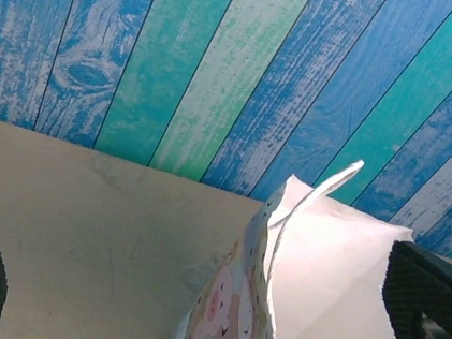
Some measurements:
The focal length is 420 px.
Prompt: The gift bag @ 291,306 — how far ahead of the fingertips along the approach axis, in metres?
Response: 0.205m

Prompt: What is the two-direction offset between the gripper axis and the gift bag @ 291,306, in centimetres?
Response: right: 9.3cm, down: 26.5cm

